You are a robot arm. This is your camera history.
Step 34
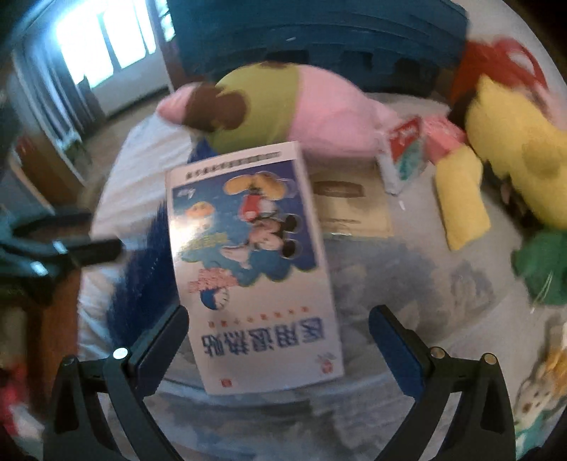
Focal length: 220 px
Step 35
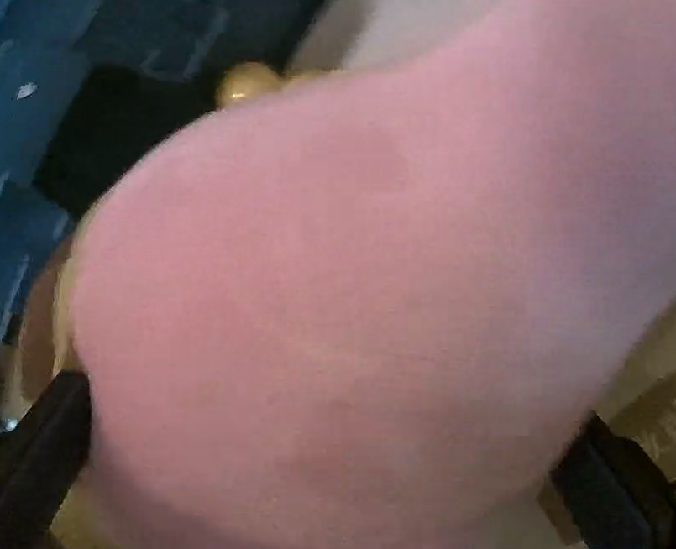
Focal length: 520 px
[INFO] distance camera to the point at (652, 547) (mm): 62
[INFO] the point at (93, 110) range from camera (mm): 187
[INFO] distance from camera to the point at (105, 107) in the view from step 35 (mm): 189
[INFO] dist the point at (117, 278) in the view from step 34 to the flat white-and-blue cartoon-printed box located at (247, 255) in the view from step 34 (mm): 171
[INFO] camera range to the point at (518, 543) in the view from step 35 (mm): 122
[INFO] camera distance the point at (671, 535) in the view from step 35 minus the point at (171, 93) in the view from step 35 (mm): -144
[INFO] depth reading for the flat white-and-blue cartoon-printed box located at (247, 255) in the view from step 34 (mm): 133
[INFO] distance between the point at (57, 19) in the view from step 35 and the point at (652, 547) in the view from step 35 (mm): 231
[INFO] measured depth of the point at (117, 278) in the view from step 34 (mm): 189
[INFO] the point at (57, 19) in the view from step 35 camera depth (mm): 160
